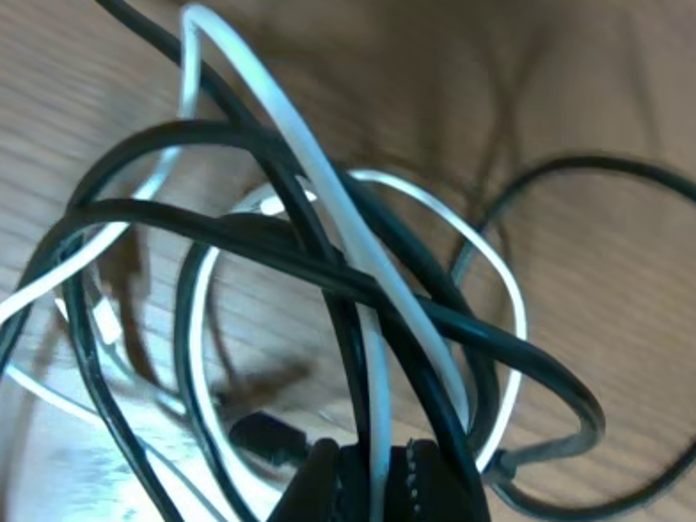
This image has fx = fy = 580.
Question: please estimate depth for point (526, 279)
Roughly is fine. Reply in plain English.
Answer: Point (526, 279) appears at a camera distance of 8 inches.

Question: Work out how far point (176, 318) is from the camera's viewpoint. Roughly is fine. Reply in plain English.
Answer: Looking through the camera, point (176, 318) is about 7 inches away.

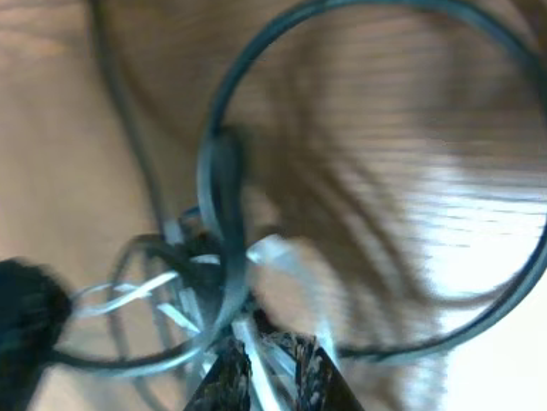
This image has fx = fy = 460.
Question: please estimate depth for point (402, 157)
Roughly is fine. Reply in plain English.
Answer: Point (402, 157) appears at a camera distance of 5 inches.

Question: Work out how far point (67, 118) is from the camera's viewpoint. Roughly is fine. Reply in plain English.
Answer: Looking through the camera, point (67, 118) is about 10 inches away.

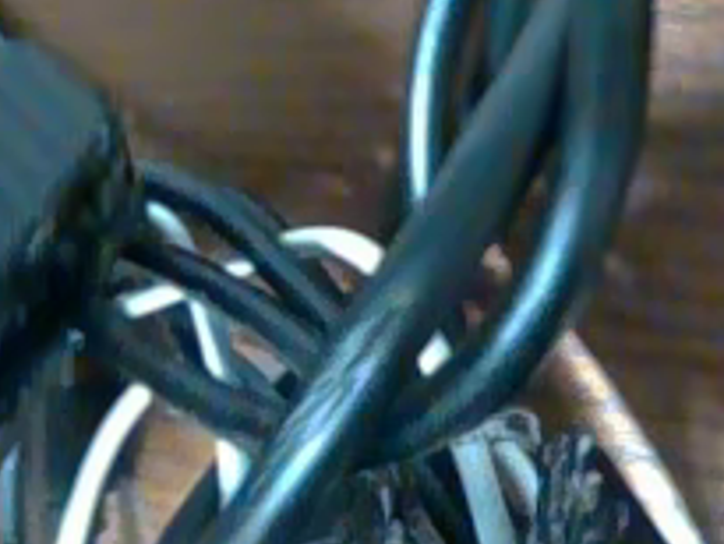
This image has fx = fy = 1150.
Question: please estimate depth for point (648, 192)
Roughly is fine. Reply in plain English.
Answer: Point (648, 192) appears at a camera distance of 4 inches.

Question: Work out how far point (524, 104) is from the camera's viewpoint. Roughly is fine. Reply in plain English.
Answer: Looking through the camera, point (524, 104) is about 3 inches away.

